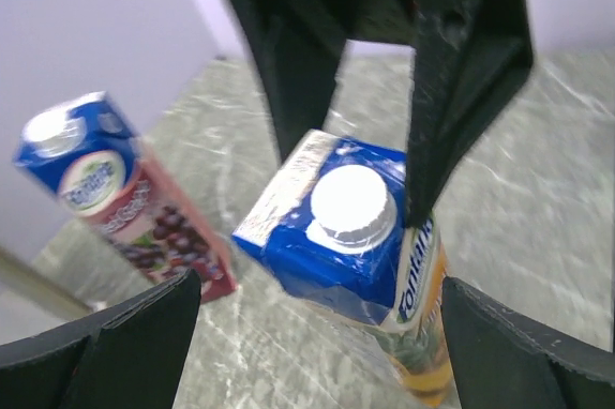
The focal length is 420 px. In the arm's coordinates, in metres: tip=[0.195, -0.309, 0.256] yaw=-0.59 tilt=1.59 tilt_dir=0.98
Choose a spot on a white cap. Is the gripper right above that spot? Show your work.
White cap: at (353, 202)
Where the gripper would land: (324, 295)
Gap right in the image ≈ 0.015 m
Gap up in the image ≈ 0.024 m
Image right, in the arm's axes = (cos(yaw), sin(yaw)) = (cos(-0.59), sin(-0.59)) = (0.831, -0.556)
Image up, in the arm's axes = (-sin(yaw), cos(yaw)) = (0.556, 0.831)
Move = gap right × image right + gap up × image up = 0.015 × (0.831, -0.556) + 0.024 × (0.556, 0.831) = (0.026, 0.012) m
New position = tip + move = (0.195, -0.309) + (0.026, 0.012) = (0.221, -0.297) m
Length of the move = √(0.026² + 0.012²) = 0.029 m
Lined up (within 0.02 m)? 0.029 ≥ 0.02, so no
